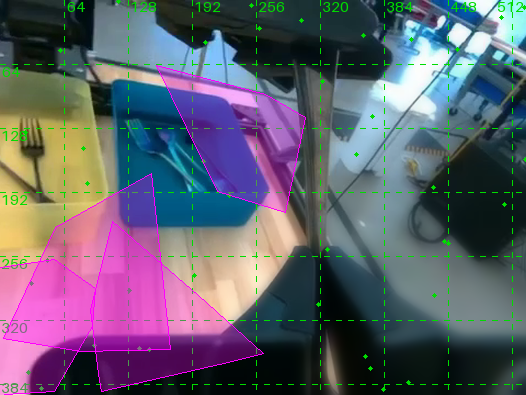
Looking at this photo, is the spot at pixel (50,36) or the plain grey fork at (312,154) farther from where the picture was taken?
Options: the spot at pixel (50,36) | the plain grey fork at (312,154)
the spot at pixel (50,36)
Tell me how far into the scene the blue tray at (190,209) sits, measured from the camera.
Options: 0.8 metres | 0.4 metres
0.4 metres
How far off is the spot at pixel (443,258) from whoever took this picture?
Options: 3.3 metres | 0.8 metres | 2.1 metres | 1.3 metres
2.1 metres
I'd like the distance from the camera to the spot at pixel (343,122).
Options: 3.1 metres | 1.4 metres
3.1 metres
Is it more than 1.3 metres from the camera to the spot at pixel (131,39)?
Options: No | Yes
Yes
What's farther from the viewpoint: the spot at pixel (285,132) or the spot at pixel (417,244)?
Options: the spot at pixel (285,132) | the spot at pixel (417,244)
the spot at pixel (285,132)
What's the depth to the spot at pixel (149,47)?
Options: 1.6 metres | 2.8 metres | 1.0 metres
2.8 metres
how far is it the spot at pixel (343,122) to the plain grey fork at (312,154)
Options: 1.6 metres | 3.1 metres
3.1 metres
